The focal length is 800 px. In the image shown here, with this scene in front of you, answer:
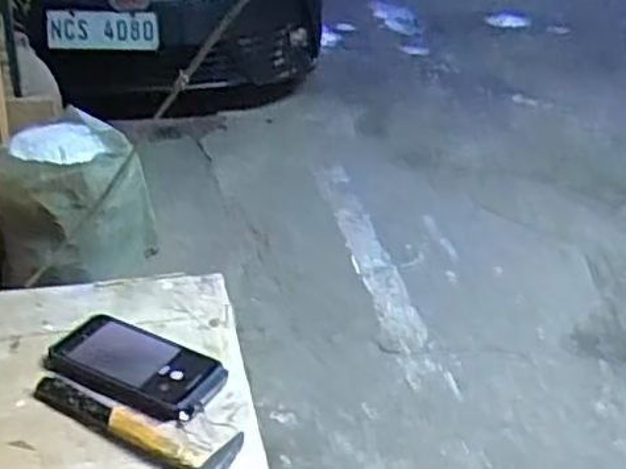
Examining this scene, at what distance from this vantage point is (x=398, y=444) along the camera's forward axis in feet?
5.973

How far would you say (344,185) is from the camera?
298.7 cm

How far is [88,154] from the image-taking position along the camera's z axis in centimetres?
161.8

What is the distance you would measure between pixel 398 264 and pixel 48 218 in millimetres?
1132

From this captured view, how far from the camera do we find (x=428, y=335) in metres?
2.188

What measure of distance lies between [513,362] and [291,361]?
0.617 m

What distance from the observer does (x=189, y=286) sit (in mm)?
915

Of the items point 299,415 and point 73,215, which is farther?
point 299,415

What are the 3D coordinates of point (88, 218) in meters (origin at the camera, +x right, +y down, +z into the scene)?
(-0.446, -0.033, 1.604)

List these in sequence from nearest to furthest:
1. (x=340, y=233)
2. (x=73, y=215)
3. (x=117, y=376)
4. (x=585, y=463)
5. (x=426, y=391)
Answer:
(x=117, y=376), (x=73, y=215), (x=585, y=463), (x=426, y=391), (x=340, y=233)

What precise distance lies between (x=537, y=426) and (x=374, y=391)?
15.75 inches

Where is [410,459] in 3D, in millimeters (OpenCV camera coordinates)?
(217, 499, 1782)

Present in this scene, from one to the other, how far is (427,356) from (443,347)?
0.061 metres

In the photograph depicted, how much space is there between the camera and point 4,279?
67.90 inches

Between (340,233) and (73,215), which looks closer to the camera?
(73,215)

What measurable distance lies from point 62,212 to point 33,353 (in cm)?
81.8

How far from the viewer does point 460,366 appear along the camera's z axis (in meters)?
2.120

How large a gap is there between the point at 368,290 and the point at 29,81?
3.600ft

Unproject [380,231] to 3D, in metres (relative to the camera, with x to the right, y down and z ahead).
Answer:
(0.208, -0.010, 2.484)

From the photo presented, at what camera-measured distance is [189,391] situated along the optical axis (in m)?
0.738

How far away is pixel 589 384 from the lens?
6.757 ft

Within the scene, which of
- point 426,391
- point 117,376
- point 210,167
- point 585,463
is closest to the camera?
point 117,376

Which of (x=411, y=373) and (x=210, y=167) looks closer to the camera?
(x=411, y=373)
